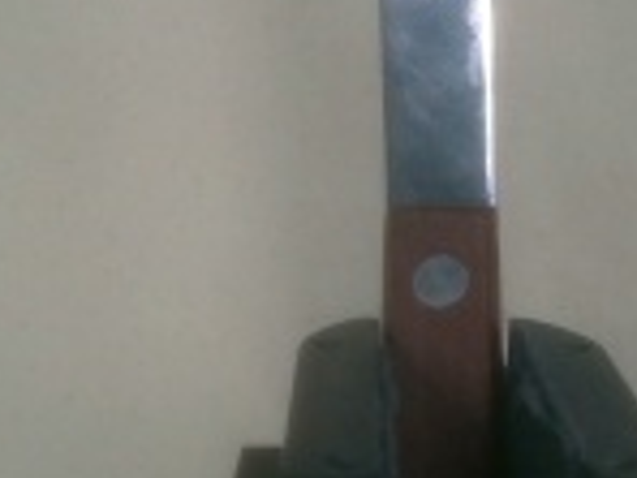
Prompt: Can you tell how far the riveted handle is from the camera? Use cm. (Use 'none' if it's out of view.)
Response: 9.0

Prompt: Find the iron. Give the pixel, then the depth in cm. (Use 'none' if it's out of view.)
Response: none

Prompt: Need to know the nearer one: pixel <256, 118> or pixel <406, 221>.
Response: pixel <406, 221>

